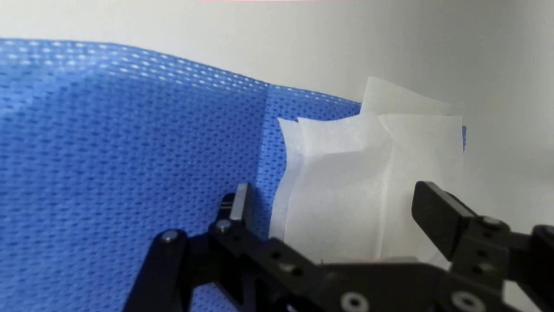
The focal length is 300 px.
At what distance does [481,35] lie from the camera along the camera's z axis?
0.244 meters

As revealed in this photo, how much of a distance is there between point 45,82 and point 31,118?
15mm

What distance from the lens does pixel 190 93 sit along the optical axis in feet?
0.468

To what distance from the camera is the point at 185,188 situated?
0.148 metres

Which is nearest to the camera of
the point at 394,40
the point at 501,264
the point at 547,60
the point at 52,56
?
the point at 501,264

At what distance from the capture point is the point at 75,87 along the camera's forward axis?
0.118 m

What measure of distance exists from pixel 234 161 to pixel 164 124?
0.042 m

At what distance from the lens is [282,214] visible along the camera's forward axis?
6.91 inches

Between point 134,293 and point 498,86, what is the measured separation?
31.8cm

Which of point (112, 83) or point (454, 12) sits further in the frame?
point (454, 12)

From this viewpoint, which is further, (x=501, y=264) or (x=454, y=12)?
(x=454, y=12)

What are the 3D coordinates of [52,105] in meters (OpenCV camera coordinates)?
(-0.086, -0.019, 0.115)

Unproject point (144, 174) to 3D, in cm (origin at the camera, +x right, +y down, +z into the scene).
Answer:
(-5.9, 0.9, 13.6)

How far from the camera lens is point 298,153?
0.172m

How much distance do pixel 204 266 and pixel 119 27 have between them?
105mm

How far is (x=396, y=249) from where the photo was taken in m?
0.214

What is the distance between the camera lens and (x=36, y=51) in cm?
11.4

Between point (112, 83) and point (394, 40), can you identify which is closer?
point (112, 83)

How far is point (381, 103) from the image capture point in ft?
0.669

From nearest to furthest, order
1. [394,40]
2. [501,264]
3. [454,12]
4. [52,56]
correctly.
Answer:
[501,264] → [52,56] → [394,40] → [454,12]

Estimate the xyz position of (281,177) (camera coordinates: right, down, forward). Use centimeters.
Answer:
(0.5, 1.3, 17.4)

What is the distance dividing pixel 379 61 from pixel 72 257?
202 millimetres

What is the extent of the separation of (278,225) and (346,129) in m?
0.073
